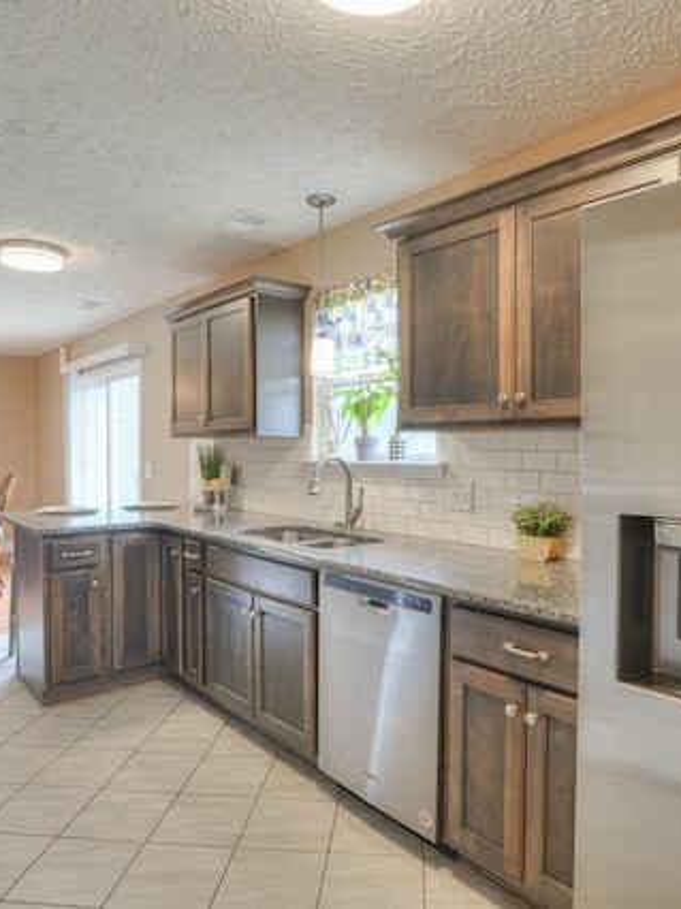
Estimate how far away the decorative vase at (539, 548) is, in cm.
239.6
